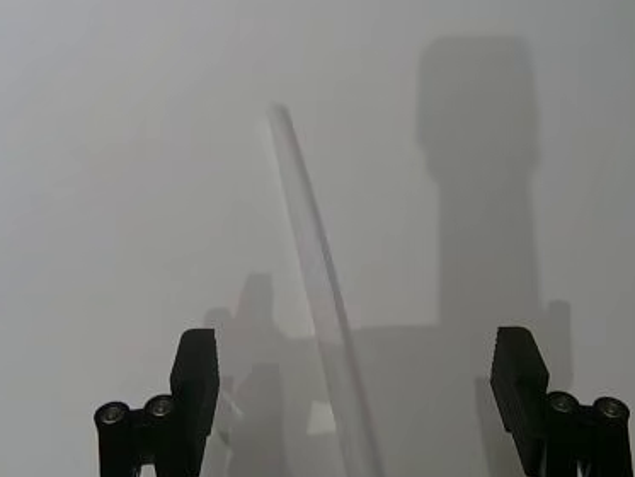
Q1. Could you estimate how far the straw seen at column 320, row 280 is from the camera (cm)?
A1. 22.8 centimeters

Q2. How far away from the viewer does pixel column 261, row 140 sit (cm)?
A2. 26.6 centimeters

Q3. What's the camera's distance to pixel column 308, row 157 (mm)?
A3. 262 millimeters

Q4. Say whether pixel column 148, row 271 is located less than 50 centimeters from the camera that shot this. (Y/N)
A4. Y

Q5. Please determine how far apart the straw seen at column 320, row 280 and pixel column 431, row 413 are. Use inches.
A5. 2.3 inches

